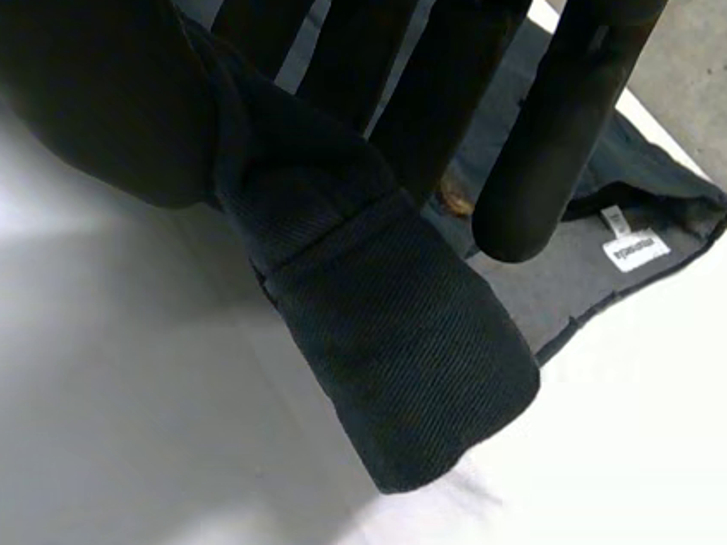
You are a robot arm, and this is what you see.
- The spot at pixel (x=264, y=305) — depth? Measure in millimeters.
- 182 millimeters
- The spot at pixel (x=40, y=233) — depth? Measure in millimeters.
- 150 millimeters
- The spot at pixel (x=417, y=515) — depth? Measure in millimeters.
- 176 millimeters
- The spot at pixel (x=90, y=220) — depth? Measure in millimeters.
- 160 millimeters
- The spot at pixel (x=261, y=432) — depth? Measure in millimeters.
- 161 millimeters
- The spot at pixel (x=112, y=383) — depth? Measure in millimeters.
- 143 millimeters
